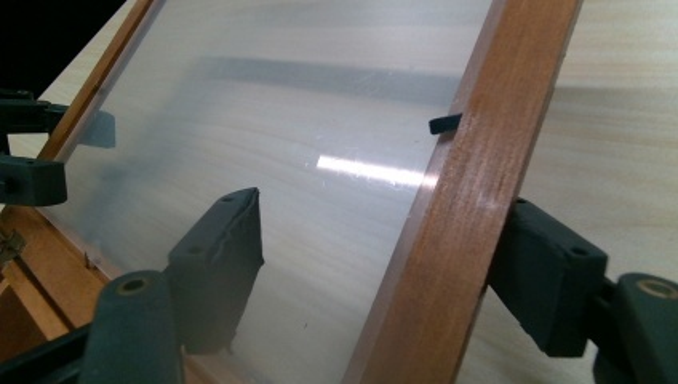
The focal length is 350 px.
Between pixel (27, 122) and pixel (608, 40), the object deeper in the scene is pixel (27, 122).
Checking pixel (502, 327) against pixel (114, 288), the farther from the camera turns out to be pixel (502, 327).
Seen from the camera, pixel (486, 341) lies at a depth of 0.120 m.
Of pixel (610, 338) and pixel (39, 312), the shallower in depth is pixel (610, 338).
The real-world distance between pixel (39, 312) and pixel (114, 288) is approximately 0.104 m.
